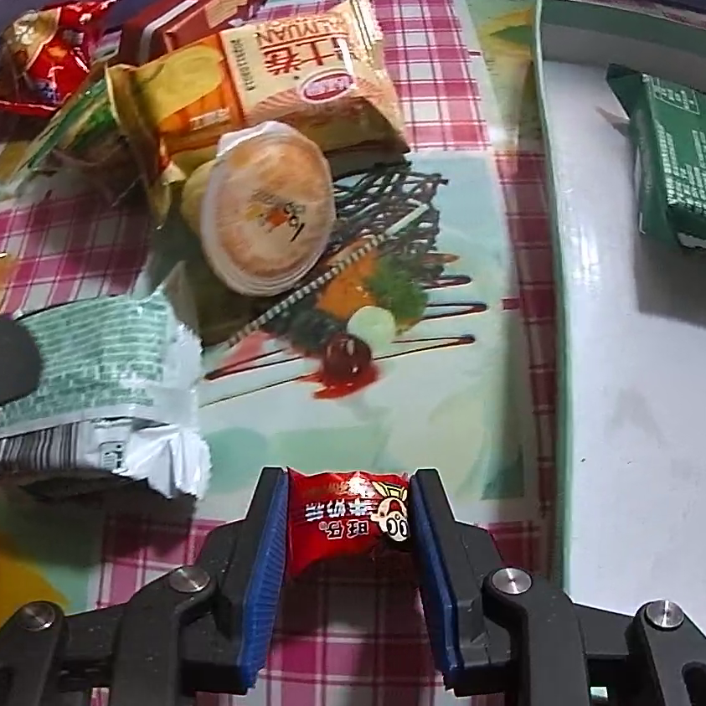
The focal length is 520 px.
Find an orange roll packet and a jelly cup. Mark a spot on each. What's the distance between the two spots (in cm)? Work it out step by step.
Orange roll packet: pixel (276, 85), depth ≈ 14.9 cm
Jelly cup: pixel (262, 208), depth ≈ 14.1 cm
Gap across the image ≈ 4.5 cm
Depth gap = 14.9 − 14.1 = 0.8 cm
Total distance = √(gap across the image² + depth gap²) = √(4.5² + 0.8²) = 4.6 cm
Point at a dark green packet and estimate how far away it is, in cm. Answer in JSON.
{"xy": [698, 176], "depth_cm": 12.3}
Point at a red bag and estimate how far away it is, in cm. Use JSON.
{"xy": [48, 49], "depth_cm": 20.9}
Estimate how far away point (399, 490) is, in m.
0.113
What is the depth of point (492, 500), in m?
0.127
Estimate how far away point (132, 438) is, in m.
0.123
